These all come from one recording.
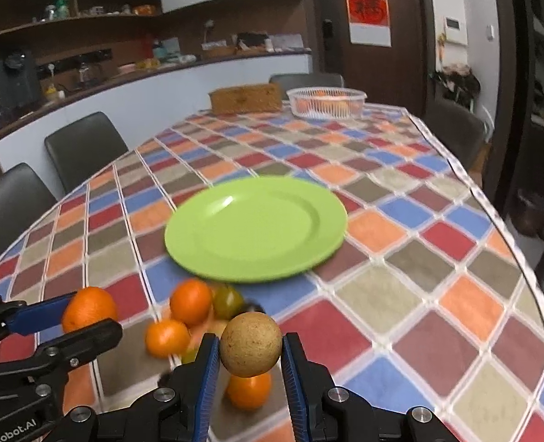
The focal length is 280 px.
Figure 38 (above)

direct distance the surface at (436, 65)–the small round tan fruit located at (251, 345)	242.3 cm
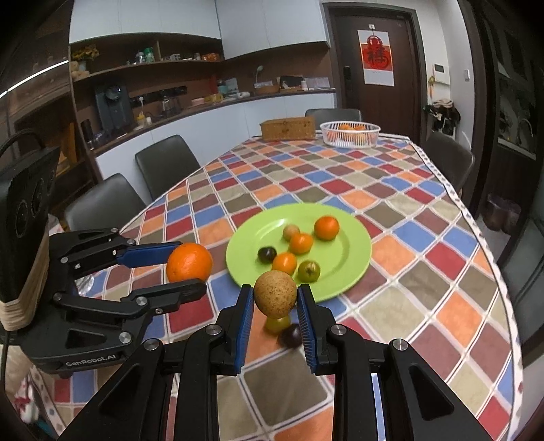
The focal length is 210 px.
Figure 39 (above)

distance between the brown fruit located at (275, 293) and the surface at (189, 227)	37.1 cm
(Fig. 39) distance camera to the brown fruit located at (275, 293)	11.2 cm
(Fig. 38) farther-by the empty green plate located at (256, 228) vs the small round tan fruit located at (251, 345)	24.0 cm
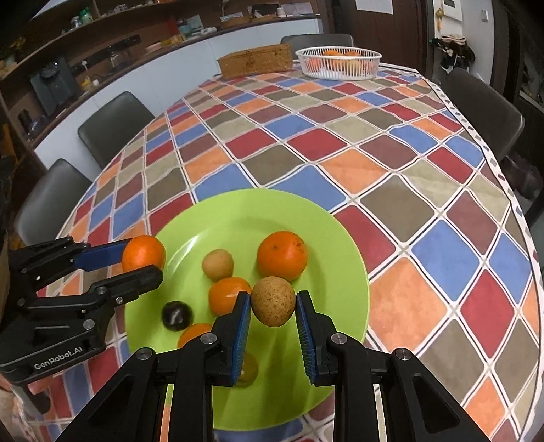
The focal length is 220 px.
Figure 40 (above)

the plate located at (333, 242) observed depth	17.4 cm
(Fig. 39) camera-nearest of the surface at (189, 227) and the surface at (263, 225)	the surface at (263, 225)
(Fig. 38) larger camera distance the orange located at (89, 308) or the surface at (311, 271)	the surface at (311, 271)
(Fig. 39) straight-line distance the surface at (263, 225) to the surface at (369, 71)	228.8 cm
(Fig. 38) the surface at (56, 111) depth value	89.5 cm
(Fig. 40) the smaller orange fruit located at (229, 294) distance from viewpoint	14.9 cm
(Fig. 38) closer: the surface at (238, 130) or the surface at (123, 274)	the surface at (123, 274)
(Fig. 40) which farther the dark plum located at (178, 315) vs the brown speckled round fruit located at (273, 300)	the dark plum
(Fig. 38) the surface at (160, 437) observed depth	5.6 cm
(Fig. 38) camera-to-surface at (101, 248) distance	35.1 cm
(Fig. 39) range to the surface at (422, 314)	19.7 cm
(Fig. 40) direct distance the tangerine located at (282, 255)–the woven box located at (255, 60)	73.7 cm
